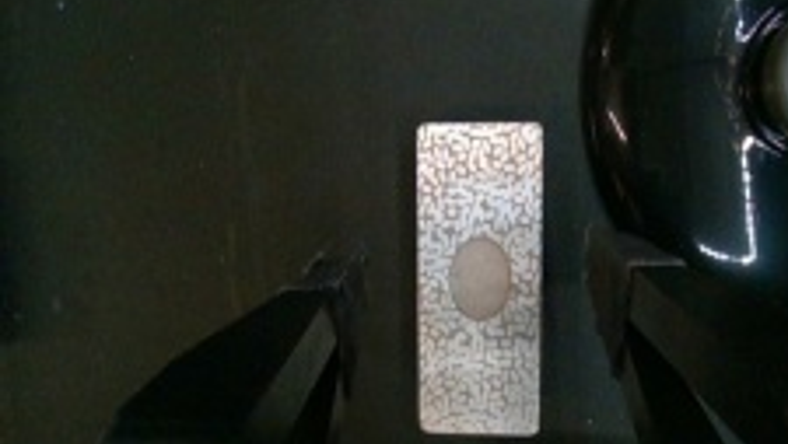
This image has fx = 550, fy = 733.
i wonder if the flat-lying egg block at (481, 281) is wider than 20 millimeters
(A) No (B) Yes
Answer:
B
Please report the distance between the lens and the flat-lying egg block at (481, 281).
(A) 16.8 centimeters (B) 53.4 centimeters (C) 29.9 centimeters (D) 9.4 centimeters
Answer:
A
